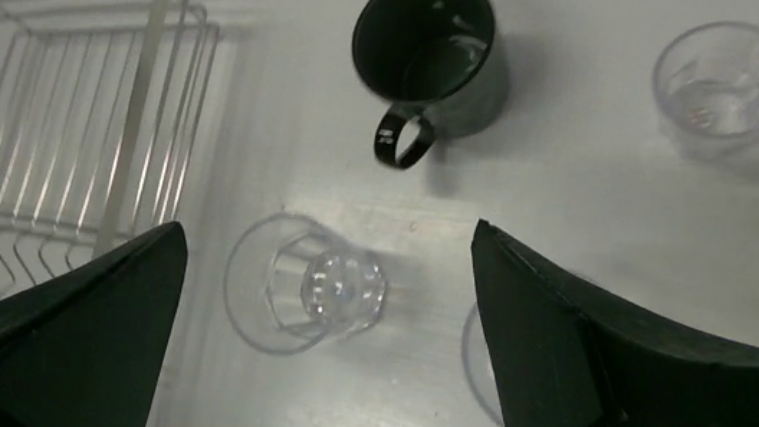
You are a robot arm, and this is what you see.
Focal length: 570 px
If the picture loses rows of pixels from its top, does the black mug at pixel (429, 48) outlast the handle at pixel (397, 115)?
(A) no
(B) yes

(A)

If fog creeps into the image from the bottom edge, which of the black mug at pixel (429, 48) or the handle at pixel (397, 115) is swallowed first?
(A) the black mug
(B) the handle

(B)

